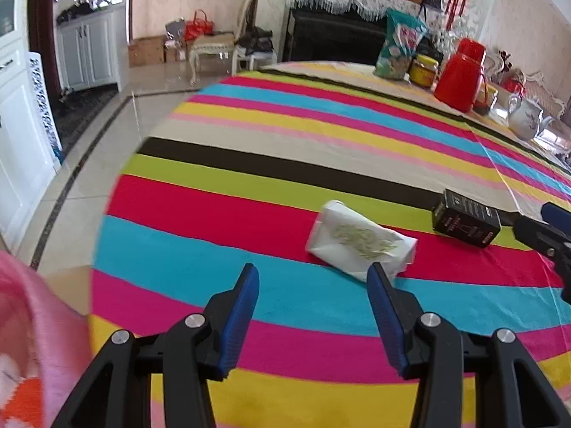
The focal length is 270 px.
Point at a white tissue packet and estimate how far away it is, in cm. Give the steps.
Position in the image: (360, 240)
Edge pixels: (346, 274), (373, 221)
Span in the image = sqrt((373 - 346)^2 + (274 - 221)^2) = 59 px
Real span: about 5.3 cm
Depth = focal length * real span / span in the image = 270 * 5.3 / 59 = 24.3 cm
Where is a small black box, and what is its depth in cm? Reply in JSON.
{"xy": [465, 220], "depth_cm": 27.8}
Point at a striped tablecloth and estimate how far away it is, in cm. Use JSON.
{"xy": [272, 188], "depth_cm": 30.5}
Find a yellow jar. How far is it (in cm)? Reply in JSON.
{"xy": [424, 70], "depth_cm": 73.1}
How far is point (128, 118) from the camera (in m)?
1.783
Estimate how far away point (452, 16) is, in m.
1.866
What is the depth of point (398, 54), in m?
0.693
